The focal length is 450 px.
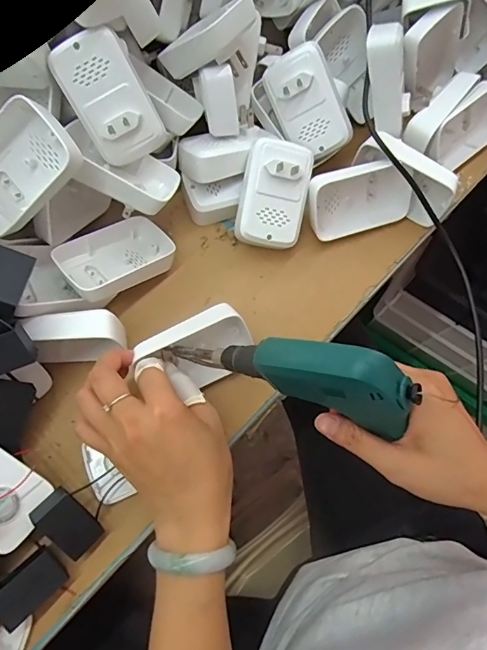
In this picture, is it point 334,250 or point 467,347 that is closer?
point 334,250

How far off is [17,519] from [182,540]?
0.416 feet

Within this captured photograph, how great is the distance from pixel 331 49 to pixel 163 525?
0.451 m

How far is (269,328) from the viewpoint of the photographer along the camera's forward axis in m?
0.409

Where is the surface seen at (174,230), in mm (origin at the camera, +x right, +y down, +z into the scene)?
(-67, -92, 433)

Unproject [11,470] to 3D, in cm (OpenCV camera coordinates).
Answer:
(-16.9, 10.6, 32.5)

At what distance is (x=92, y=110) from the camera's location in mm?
348

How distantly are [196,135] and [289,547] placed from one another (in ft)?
1.763

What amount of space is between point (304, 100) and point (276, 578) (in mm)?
561

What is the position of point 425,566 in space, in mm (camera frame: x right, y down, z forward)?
(154, 203, 376)

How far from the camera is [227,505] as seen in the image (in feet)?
1.028

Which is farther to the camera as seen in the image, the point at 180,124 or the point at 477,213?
the point at 477,213

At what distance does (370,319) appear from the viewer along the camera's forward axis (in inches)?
43.74

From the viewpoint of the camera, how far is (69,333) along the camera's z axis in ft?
1.117

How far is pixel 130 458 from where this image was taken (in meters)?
0.296

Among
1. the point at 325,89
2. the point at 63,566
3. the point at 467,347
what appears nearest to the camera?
the point at 63,566

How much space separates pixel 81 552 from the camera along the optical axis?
33.5 cm

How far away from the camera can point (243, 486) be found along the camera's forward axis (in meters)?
1.077

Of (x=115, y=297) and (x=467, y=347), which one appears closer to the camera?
(x=115, y=297)

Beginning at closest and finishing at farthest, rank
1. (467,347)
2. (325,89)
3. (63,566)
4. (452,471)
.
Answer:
1. (452,471)
2. (63,566)
3. (325,89)
4. (467,347)

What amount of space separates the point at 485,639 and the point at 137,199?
0.360 m

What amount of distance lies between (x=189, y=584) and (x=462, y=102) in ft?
1.559

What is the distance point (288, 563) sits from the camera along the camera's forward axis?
0.596 meters
